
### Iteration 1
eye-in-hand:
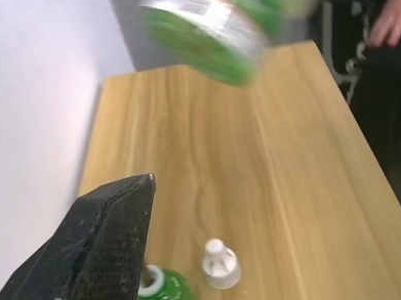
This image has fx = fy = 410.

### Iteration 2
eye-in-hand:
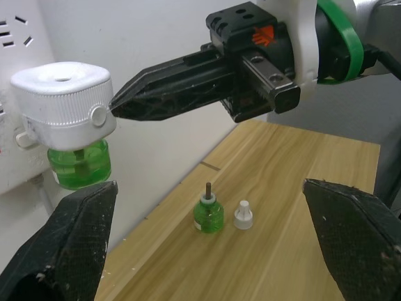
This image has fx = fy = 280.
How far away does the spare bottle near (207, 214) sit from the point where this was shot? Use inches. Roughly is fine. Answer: 16

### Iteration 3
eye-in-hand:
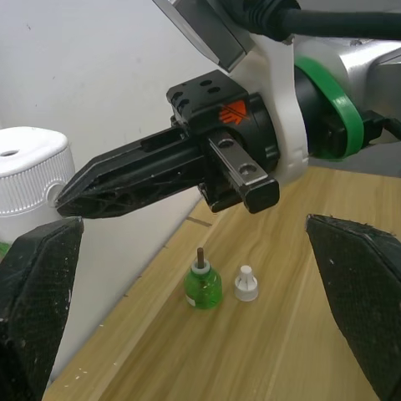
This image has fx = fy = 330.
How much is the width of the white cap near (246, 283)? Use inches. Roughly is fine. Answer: 1
